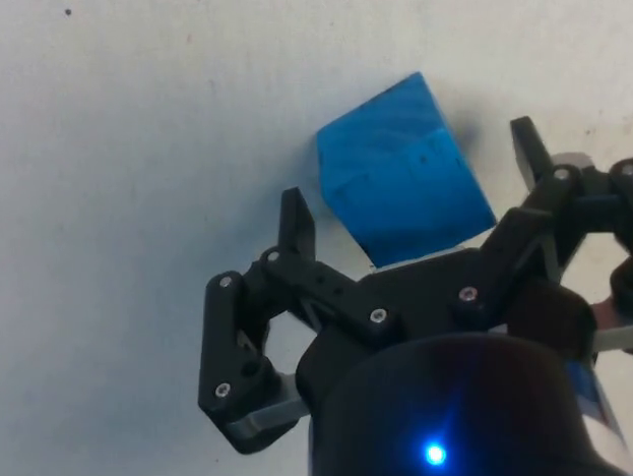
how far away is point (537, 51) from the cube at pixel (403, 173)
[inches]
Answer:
approximately 3 in
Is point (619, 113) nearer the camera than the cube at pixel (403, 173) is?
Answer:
nope
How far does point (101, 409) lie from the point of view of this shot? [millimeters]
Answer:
approximately 363 mm
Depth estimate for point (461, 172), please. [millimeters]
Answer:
approximately 217 mm
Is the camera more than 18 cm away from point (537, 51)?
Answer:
yep
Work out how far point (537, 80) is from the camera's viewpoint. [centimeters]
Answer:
approximately 25 cm
